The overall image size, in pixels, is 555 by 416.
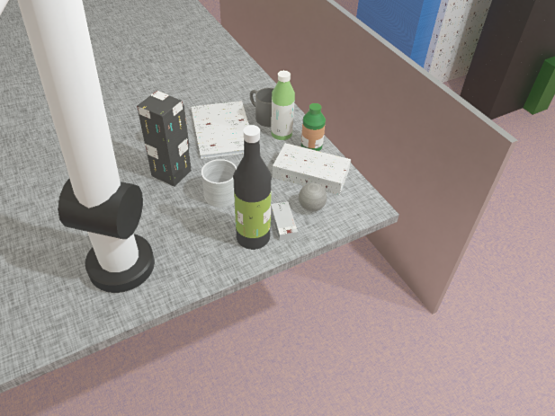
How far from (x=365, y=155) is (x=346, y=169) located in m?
0.61

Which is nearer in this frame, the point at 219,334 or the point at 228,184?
the point at 228,184

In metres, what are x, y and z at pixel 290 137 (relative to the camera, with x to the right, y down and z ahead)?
(0.034, -0.190, 1.390)

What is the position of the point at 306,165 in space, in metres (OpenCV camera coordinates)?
(0.070, -0.103, 1.255)

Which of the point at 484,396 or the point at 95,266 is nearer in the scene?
the point at 95,266

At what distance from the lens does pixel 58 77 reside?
0.73 metres

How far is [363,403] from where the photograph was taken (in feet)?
5.17

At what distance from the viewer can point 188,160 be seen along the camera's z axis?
49.58 inches

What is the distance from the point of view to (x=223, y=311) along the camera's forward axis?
1.79 metres

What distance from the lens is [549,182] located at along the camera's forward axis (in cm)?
227.2

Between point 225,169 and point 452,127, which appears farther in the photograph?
point 452,127

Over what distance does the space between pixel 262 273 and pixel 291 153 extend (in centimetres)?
34.6

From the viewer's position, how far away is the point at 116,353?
1.67m

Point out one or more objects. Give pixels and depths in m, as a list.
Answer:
- bottle (313,128): 1.293 m
- box (283,221): 1.155 m
- ball (312,197): 1.160 m

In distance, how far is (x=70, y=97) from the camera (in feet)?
2.46

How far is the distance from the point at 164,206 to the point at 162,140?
0.516 feet

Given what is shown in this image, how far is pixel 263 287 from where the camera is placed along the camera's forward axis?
1.86m

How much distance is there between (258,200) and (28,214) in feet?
1.84
